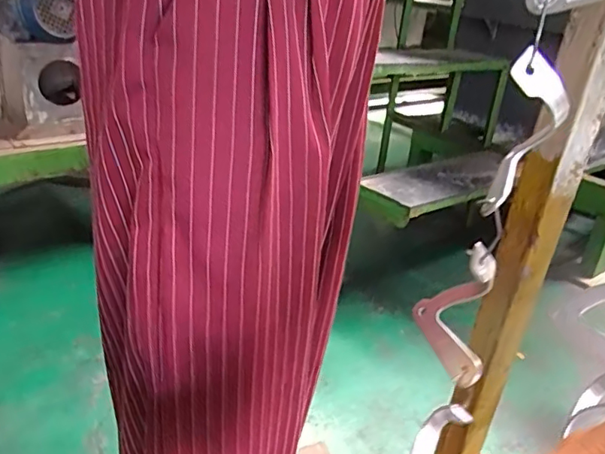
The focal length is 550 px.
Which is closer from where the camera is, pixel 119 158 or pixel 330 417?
pixel 119 158

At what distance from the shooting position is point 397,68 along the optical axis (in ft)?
4.886

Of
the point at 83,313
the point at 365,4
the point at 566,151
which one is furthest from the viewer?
the point at 83,313

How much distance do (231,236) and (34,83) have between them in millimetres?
1316

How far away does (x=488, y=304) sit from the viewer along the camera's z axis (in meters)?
0.448

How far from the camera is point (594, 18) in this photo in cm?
34.6

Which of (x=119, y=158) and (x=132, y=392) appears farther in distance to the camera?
(x=132, y=392)

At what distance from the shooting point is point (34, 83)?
1.458 meters

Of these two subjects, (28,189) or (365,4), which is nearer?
(365,4)

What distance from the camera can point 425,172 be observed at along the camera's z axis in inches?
66.94

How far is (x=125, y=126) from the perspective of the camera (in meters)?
0.359

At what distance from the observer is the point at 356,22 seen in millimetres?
415

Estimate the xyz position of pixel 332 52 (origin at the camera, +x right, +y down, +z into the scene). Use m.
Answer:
(0.023, -0.131, 0.410)

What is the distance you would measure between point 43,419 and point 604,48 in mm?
1102

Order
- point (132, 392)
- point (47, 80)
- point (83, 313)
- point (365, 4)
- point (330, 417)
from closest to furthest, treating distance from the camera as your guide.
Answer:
point (365, 4), point (132, 392), point (330, 417), point (83, 313), point (47, 80)

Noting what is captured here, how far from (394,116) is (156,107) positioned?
6.882ft

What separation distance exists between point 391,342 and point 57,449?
2.635 ft

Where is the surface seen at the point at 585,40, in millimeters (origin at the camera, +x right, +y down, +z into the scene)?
(182, -120, 353)

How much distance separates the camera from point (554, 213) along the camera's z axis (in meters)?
0.402

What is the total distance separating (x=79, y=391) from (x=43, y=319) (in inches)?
11.82

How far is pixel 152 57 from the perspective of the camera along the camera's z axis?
0.331 metres

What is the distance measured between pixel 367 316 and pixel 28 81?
3.589 ft

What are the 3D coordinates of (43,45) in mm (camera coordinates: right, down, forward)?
(-630, -442, 1332)
